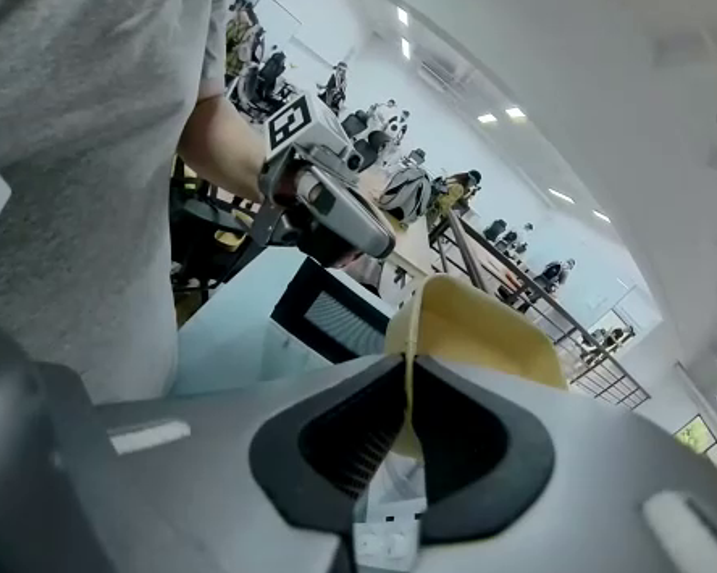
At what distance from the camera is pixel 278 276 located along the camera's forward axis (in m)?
0.835

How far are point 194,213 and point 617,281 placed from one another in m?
6.627

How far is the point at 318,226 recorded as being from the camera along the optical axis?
262mm

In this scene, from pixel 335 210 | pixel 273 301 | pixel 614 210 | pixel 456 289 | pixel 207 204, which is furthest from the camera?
pixel 614 210

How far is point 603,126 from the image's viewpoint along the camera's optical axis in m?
1.300

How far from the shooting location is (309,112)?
7.74 inches

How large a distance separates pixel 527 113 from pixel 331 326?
2579 millimetres

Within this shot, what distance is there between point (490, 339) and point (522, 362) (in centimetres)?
3.7

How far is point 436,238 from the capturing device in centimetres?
228.1

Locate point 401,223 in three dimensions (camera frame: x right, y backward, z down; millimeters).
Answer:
(344, -1941, -516)

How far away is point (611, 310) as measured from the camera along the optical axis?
3.507 meters

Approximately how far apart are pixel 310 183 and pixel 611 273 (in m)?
6.459

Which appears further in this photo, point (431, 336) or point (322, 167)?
point (322, 167)

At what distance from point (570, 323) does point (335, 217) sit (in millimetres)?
4032

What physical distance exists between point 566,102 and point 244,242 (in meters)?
2.870

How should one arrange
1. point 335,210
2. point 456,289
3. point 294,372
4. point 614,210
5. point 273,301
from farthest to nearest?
point 614,210 → point 273,301 → point 294,372 → point 335,210 → point 456,289

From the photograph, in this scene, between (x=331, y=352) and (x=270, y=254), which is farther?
(x=270, y=254)

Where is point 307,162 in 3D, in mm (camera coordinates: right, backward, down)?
(-52, -216, -116)

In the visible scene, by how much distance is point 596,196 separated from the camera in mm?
1851

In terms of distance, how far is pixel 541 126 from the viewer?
1619mm

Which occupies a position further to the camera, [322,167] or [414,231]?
[414,231]

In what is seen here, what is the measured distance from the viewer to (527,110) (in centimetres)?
157.5

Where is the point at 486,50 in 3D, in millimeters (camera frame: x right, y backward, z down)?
(1018, -1288, -1999)
